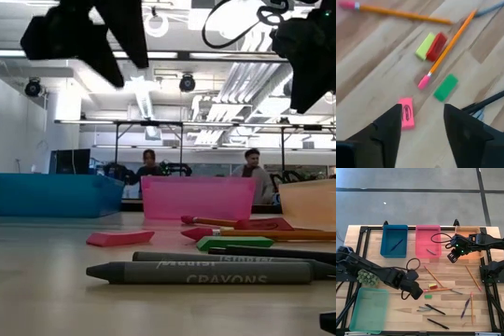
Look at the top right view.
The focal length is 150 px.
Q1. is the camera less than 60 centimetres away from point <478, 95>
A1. Yes

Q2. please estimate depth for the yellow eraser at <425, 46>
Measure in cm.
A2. It's roughly 26.2 centimetres from the lens.

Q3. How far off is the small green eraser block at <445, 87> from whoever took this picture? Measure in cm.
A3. The small green eraser block at <445, 87> sits about 26.4 centimetres away.

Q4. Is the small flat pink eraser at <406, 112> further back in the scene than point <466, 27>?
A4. No

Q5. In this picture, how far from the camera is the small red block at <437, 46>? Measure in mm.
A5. Around 259 millimetres.

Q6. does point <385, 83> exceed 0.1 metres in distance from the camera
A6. Yes

